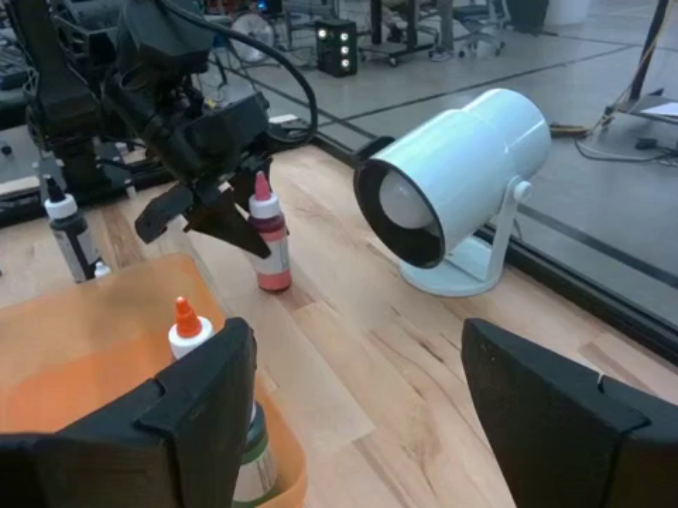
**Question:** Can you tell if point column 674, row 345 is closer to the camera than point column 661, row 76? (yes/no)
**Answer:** Yes.

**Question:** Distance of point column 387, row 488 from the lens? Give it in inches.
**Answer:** 11.5 in.

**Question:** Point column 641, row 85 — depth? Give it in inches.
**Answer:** 126.5 in.

